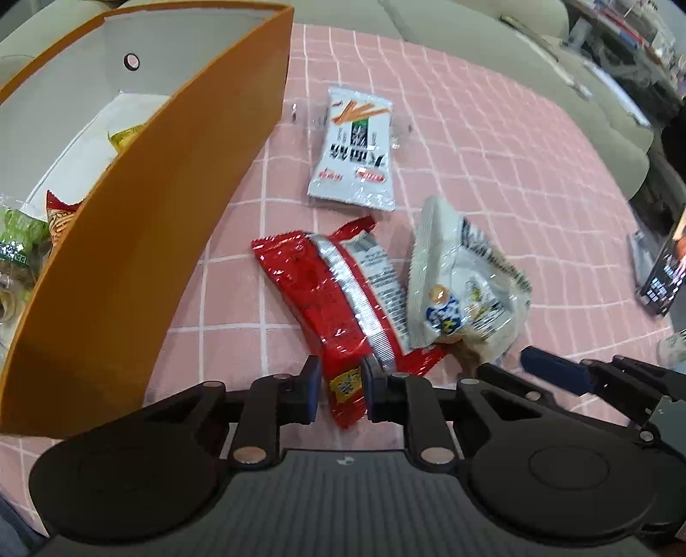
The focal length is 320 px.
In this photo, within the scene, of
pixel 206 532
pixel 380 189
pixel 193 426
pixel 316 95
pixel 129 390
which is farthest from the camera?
pixel 316 95

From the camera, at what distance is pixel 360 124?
0.246 m

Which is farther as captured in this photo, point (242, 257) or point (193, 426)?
point (242, 257)

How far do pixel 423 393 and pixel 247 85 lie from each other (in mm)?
193

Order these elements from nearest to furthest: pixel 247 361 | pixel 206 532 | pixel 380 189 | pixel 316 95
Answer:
pixel 206 532, pixel 247 361, pixel 380 189, pixel 316 95

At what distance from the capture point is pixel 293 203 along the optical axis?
0.229m

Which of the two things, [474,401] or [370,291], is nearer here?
[474,401]

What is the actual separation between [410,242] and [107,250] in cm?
20.0

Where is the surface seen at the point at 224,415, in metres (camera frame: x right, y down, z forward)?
(-0.037, 0.039, 0.087)

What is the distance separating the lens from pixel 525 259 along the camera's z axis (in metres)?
0.255

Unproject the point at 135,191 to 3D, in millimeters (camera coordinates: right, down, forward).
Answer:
(-82, -37, 102)

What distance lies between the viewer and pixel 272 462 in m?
0.060

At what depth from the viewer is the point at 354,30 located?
16.17 inches

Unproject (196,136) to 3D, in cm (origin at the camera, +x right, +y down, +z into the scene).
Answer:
(-7.3, -7.4, 13.3)

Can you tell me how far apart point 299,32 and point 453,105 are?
10.03 inches

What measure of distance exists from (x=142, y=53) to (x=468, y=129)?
37.3cm

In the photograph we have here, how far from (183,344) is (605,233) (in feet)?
1.590

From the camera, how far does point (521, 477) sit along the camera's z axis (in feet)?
0.157

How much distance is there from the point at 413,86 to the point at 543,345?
1.098 ft

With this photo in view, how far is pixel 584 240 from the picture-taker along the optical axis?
29.8 centimetres

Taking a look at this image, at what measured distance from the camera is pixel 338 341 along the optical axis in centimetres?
17.0

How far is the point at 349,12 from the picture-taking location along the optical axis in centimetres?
44.9

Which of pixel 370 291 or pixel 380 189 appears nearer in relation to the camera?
pixel 370 291
